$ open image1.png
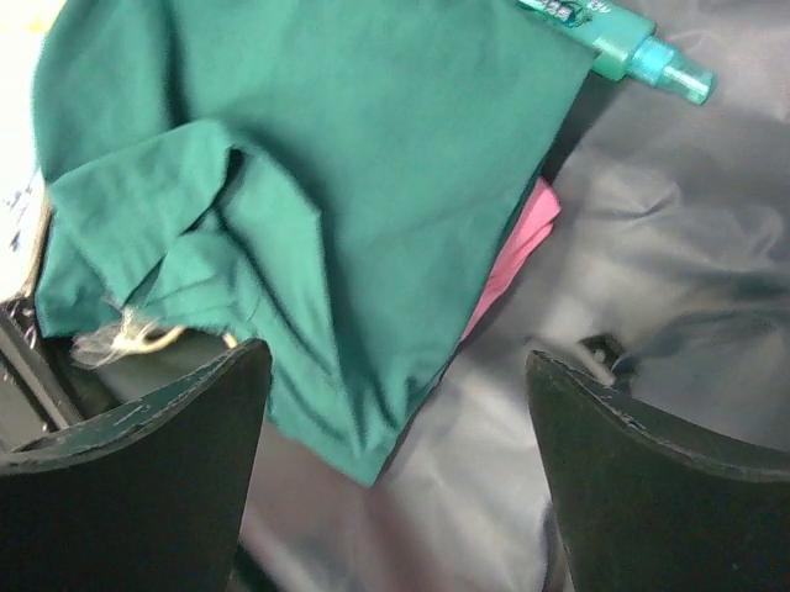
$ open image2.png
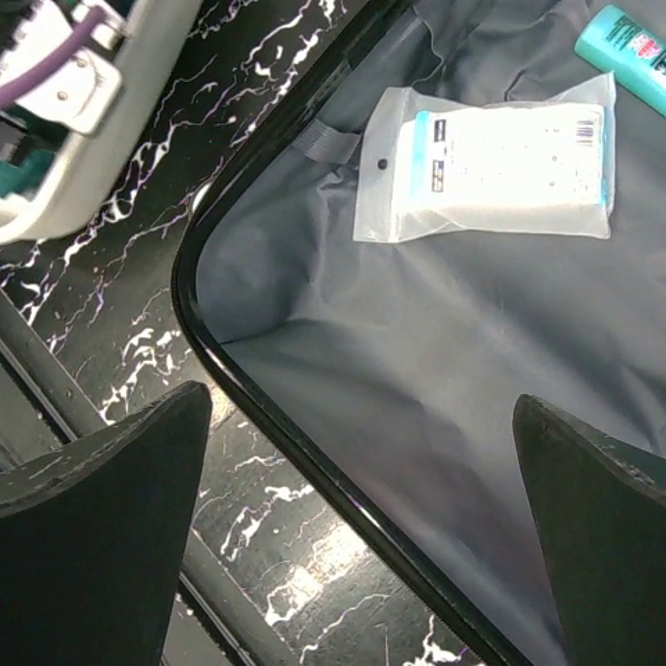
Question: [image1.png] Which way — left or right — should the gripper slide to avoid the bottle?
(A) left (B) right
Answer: A

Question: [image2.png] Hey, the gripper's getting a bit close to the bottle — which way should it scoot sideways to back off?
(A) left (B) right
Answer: A

